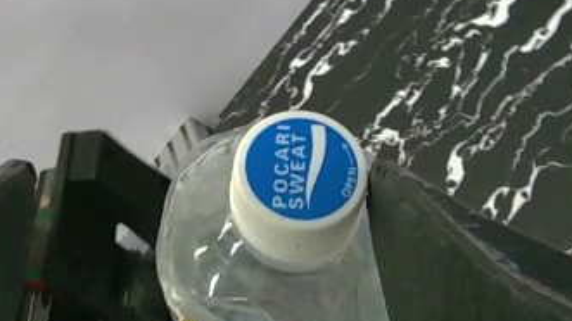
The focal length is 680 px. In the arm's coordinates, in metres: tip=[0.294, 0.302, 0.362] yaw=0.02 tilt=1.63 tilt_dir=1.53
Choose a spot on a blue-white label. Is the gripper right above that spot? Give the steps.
Blue-white label: at (299, 163)
Going straight down, the gripper lands at: (236, 196)
Gap right in the image ≈ 0.018 m
Gap up in the image ≈ 0.001 m
Image right, in the arm's axes = (cos(yaw), sin(yaw)) = (cos(0.02), sin(0.02)) = (1.000, 0.020)
Image up, in the arm's axes = (-sin(yaw), cos(yaw)) = (-0.020, 1.000)
Move = gap right × image right + gap up × image up = 0.018 × (1.000, 0.020) + 0.001 × (-0.020, 1.000) = (0.018, 0.001) m
New position = tip + move = (0.294, 0.302) + (0.018, 0.001) = (0.312, 0.303) m
Length of the move = √(0.018² + 0.001²) = 0.018 m
Lined up (within 0.02 m)? 0.018 < 0.02, so yes
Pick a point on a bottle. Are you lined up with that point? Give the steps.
Bottle: at (265, 256)
Going straight down, the gripper lands at: (236, 196)
Gap right in the image ≈ -0.004 m
Gap up in the image ≈ -0.008 m
Image right, in the arm's axes = (cos(yaw), sin(yaw)) = (cos(0.02), sin(0.02)) = (1.000, 0.020)
Image up, in the arm's axes = (-sin(yaw), cos(yaw)) = (-0.020, 1.000)
Move = gap right × image right + gap up × image up = -0.004 × (1.000, 0.020) + (-0.008) × (-0.020, 1.000) = (-0.004, -0.008) m
New position = tip + move = (0.294, 0.302) + (-0.004, -0.008) = (0.290, 0.294) m
Length of the move = √((-0.004)² + (-0.008)²) = 0.009 m
Lined up (within 0.02 m)? 0.009 < 0.02, so yes
